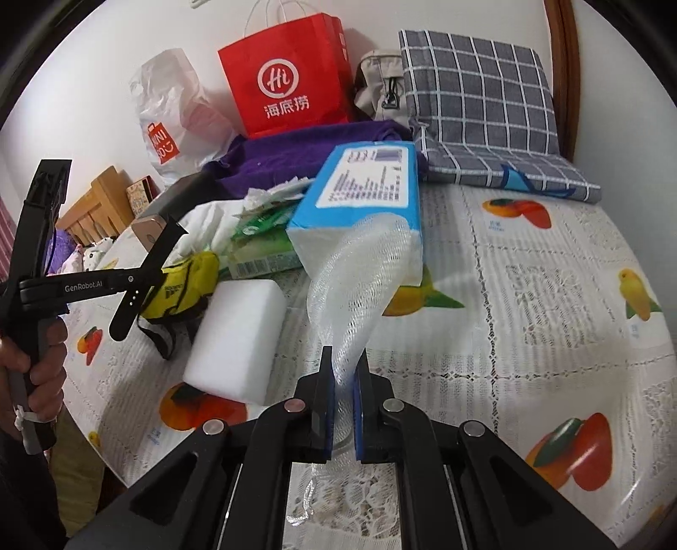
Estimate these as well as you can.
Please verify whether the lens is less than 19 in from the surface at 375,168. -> Yes
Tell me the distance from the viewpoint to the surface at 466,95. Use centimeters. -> The camera sees the surface at 466,95 at a depth of 28.7 cm.
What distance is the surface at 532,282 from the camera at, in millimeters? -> The surface at 532,282 sits 167 mm from the camera.
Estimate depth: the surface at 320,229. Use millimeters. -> From the viewpoint of this photo, the surface at 320,229 is 164 mm away.
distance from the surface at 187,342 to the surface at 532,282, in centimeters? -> The actual distance between the surface at 187,342 and the surface at 532,282 is close to 28.8 cm.
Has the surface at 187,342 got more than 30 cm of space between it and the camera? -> No
